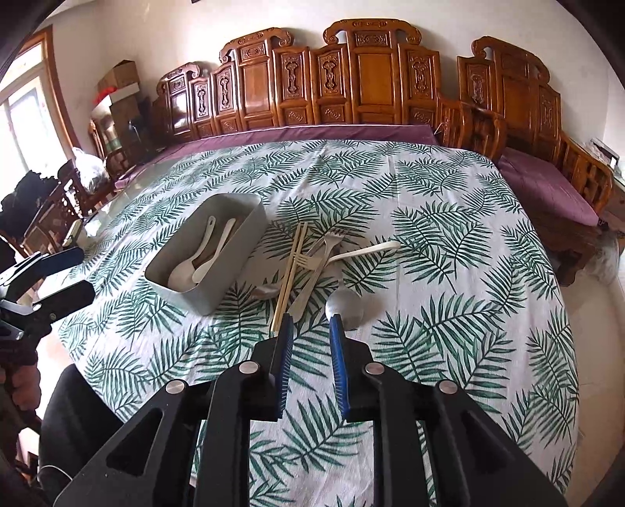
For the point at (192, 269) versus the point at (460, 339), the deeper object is the point at (192, 269).
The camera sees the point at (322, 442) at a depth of 176 mm.
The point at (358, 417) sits 66 mm from the camera.
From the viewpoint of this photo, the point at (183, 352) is 254 mm away.
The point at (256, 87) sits 1139 mm from the camera.
